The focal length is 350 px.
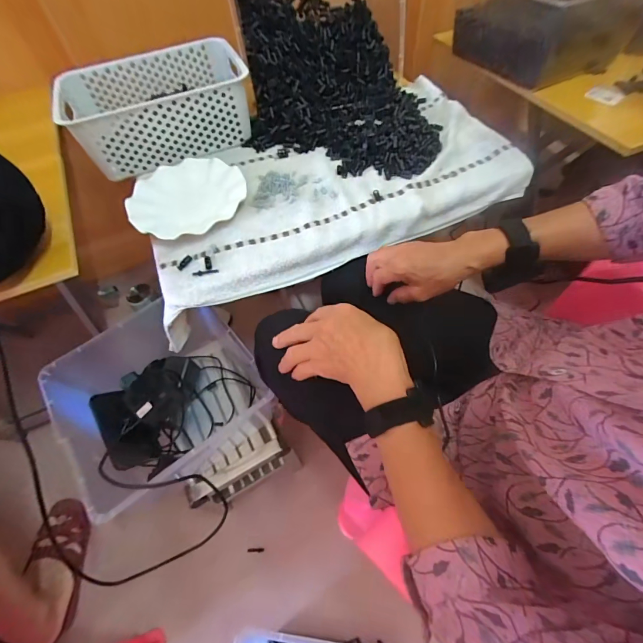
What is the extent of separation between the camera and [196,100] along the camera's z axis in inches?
22.14

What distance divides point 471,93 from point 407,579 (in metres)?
1.459

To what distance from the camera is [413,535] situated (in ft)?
0.860

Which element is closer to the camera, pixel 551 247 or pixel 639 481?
pixel 639 481

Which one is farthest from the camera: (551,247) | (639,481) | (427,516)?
(551,247)

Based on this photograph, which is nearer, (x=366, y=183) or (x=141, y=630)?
(x=366, y=183)

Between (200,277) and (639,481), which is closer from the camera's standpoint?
(639,481)

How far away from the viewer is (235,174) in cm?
57.5

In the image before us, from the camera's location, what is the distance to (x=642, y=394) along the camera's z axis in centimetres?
24.6

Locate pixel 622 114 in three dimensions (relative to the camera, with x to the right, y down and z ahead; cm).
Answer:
(57.3, -39.3, 66.5)

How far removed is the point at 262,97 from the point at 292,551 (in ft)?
2.947

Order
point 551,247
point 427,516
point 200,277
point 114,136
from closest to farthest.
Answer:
point 427,516 < point 551,247 < point 200,277 < point 114,136

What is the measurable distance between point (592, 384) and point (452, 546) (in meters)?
0.167

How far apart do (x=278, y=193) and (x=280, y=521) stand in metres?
0.677

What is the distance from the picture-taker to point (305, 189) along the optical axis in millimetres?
576

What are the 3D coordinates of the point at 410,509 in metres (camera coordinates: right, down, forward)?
(0.068, 0.143, 0.267)

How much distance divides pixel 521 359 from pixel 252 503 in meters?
0.647

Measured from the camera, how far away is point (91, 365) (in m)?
0.641

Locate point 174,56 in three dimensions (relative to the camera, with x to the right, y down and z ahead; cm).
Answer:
(-27.8, -50.0, 65.9)

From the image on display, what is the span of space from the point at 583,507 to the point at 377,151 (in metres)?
0.562

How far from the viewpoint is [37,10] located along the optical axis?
2.250 ft

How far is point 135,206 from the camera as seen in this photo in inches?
21.70

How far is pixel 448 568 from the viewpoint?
0.793 ft
